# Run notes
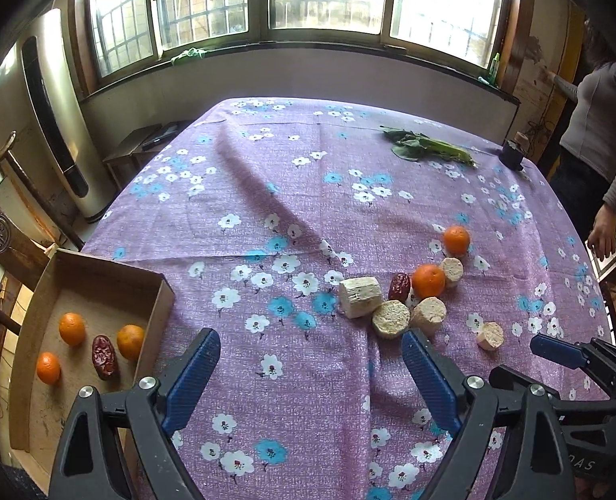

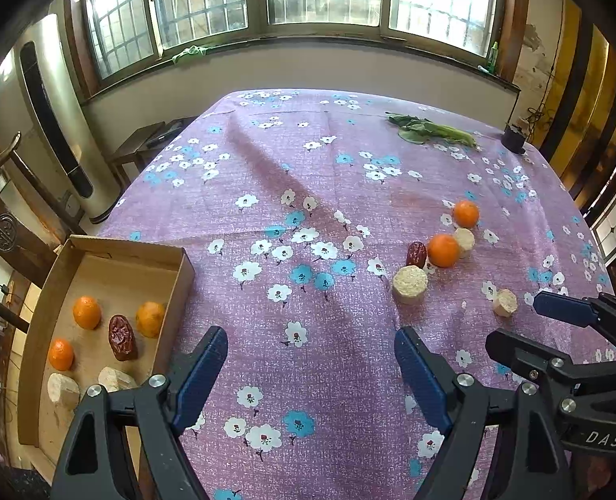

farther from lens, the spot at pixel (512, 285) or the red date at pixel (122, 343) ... spot at pixel (512, 285)
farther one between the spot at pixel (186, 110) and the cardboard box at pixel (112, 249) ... spot at pixel (186, 110)
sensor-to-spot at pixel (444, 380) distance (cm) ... 6.8
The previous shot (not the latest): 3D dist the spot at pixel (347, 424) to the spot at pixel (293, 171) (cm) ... 31.8
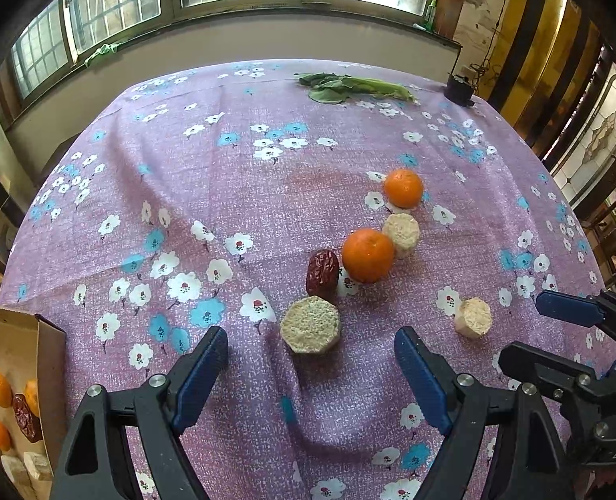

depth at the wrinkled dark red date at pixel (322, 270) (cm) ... 14.5
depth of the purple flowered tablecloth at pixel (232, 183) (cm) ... 20.3
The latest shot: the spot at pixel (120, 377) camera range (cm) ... 11.5
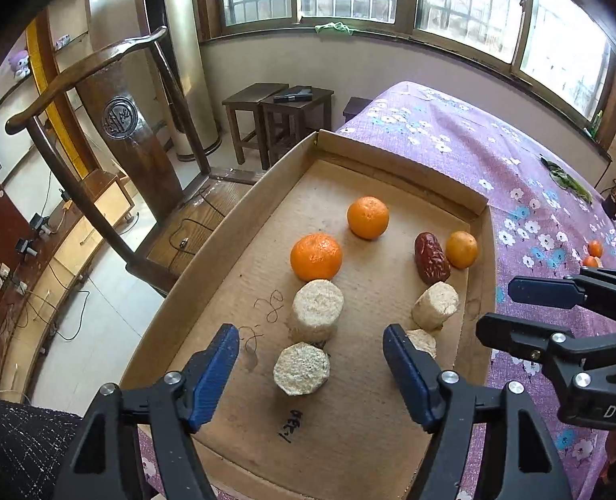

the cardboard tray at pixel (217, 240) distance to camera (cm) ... 16.7
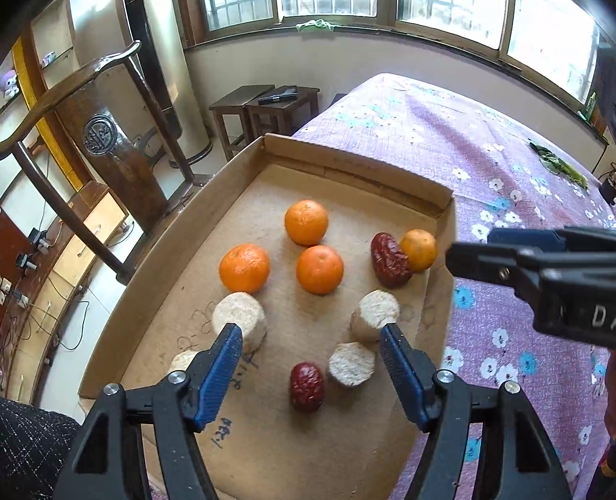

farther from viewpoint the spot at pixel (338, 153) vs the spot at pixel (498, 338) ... spot at pixel (338, 153)
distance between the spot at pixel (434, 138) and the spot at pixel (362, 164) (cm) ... 20.8
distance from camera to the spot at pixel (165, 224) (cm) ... 60.2
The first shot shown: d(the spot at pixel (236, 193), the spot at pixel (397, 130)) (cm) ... 31.7
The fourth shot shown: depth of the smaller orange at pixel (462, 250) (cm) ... 18.4
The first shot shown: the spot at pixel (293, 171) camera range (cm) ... 34.4
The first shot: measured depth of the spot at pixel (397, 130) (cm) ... 40.5
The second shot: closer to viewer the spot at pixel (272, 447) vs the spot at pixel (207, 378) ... spot at pixel (207, 378)
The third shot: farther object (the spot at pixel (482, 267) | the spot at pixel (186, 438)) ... spot at pixel (482, 267)
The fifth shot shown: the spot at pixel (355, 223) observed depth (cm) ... 22.0
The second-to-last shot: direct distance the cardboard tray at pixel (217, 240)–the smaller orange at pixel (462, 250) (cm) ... 19.9
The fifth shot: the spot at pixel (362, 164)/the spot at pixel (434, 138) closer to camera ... spot at pixel (362, 164)
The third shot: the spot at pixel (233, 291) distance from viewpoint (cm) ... 14.2
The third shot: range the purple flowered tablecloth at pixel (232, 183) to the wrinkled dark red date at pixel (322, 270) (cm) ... 11.7
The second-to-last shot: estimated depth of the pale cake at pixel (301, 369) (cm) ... 12.9
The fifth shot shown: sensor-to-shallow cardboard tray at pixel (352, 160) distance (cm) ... 22.5
